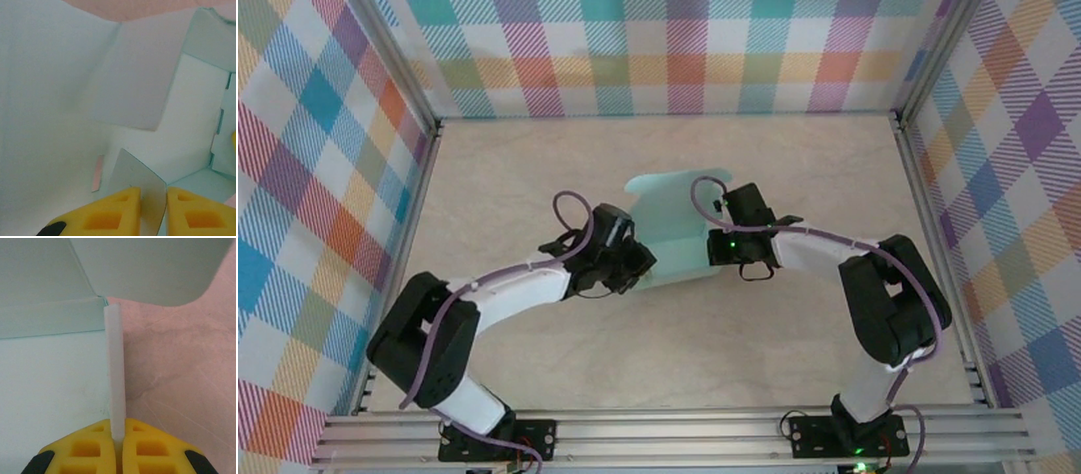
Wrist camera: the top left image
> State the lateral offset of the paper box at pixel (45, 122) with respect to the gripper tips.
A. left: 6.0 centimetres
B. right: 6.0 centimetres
A
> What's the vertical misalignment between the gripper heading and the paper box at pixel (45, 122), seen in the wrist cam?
Up: 1.7 centimetres.
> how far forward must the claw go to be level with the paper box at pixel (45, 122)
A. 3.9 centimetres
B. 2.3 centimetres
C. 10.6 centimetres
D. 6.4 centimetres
A
